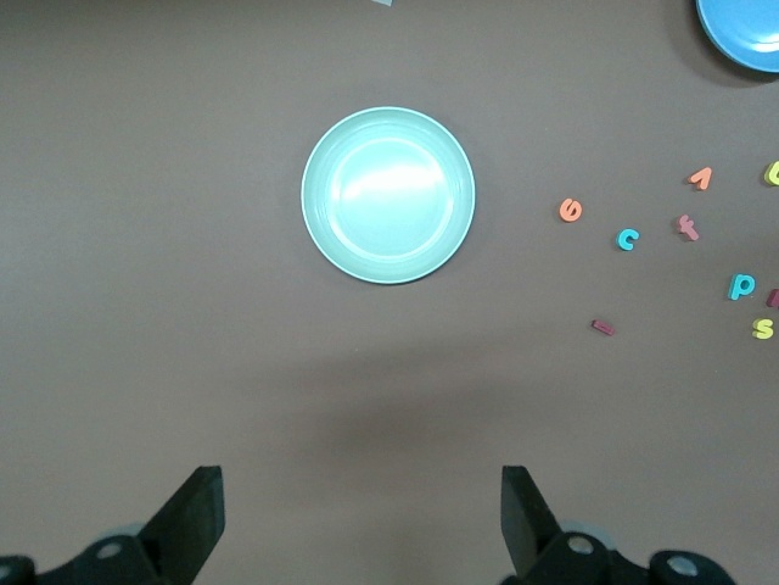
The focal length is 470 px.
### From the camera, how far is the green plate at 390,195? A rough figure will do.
Maybe 55 cm.

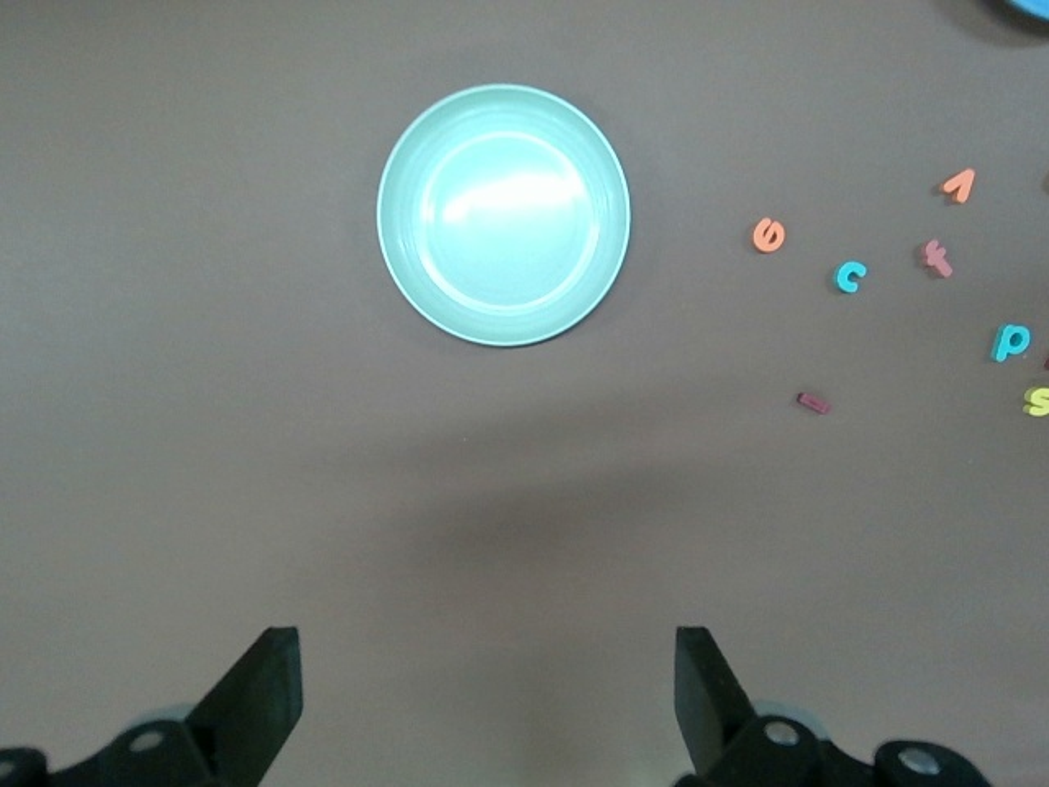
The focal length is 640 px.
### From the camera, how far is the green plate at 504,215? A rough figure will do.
Maybe 51 cm.

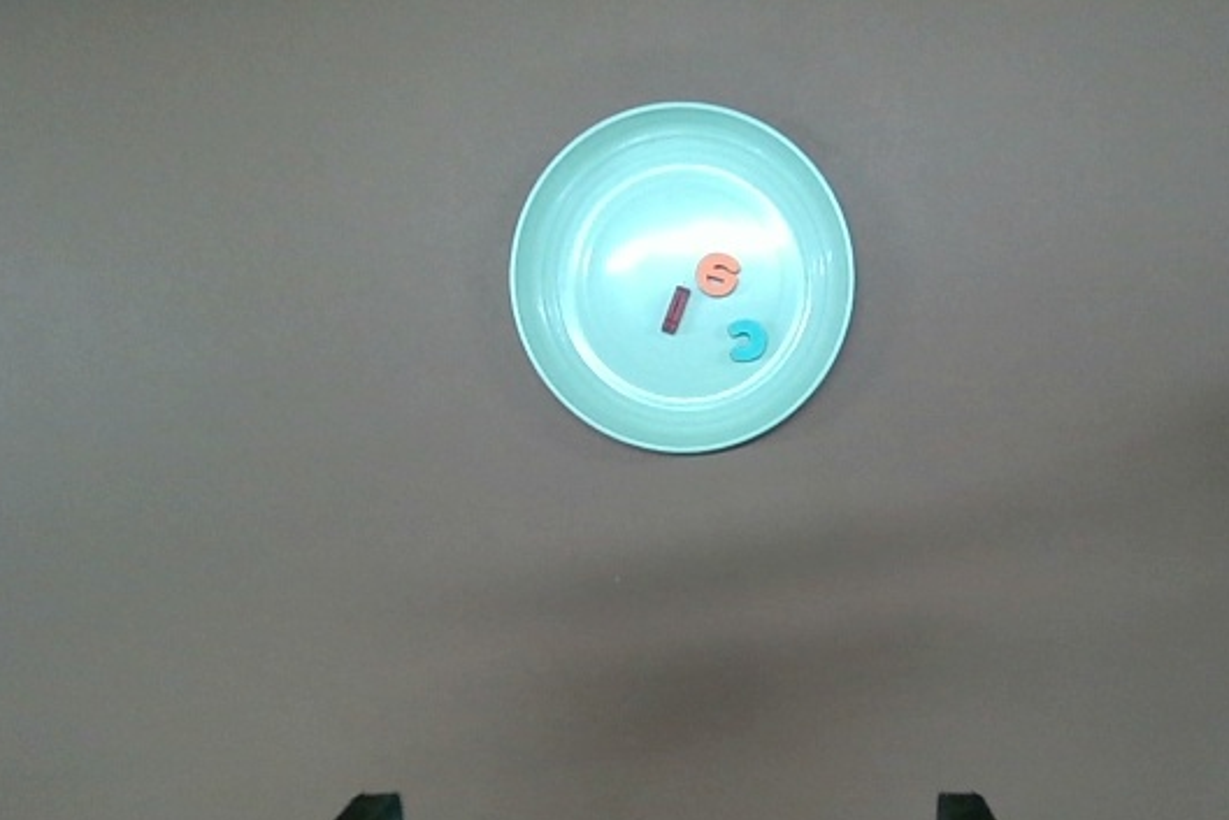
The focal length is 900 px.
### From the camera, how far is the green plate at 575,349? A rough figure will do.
Maybe 53 cm.

